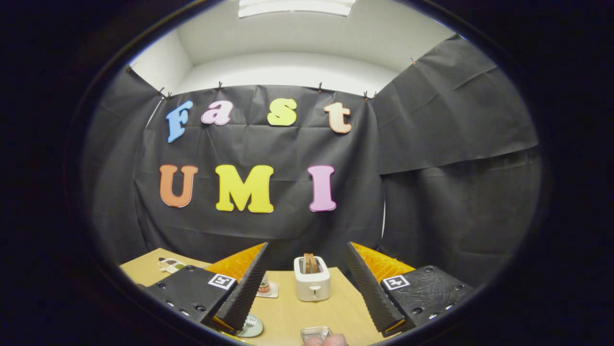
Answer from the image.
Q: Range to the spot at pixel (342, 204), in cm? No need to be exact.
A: 92
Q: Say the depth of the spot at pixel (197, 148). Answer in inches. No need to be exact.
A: 31
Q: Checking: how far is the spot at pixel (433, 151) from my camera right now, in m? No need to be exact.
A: 0.51
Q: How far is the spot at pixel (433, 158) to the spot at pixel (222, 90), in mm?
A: 1509
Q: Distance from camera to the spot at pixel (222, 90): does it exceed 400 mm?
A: yes
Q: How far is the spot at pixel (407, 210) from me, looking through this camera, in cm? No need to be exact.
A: 68
